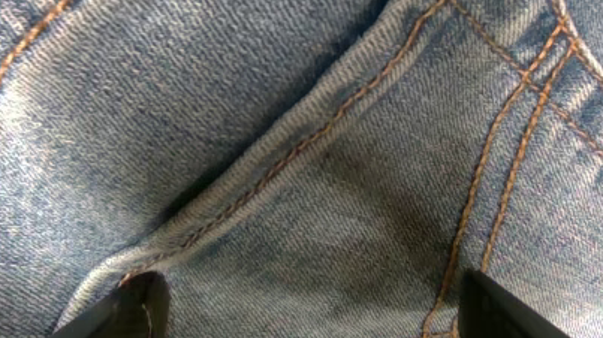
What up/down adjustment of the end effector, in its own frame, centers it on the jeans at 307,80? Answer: up: 3.7 centimeters
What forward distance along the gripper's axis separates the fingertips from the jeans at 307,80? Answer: 2.0 centimeters
